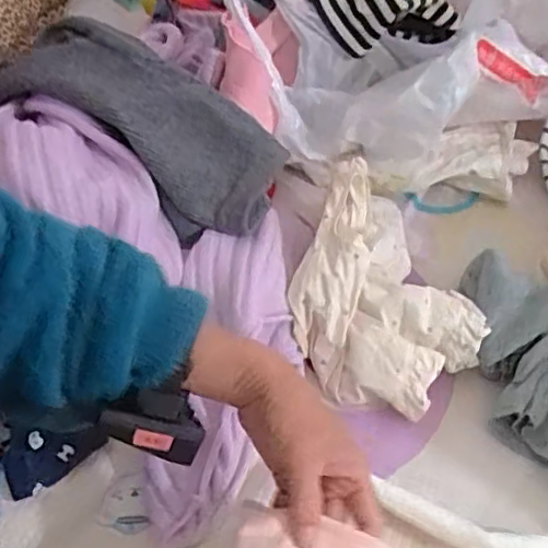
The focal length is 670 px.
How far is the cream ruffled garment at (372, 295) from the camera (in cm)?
61.2
